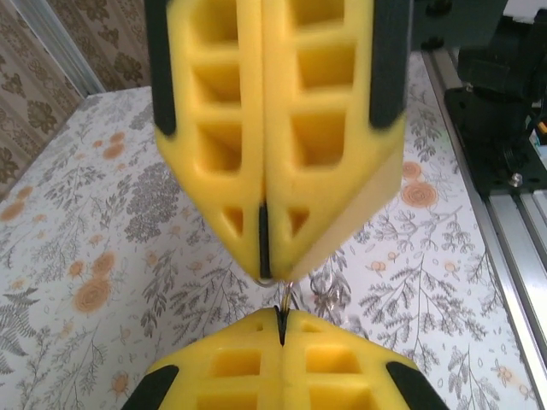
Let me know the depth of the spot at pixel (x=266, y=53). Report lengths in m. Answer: around 0.061 m
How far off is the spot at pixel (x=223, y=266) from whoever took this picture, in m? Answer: around 0.378 m
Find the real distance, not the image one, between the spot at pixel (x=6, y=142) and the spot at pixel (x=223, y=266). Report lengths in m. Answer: around 0.533 m
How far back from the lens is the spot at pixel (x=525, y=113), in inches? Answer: around 14.1 in
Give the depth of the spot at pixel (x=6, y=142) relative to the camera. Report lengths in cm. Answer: around 61.1 cm
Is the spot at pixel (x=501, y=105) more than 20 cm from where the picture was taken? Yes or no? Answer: yes
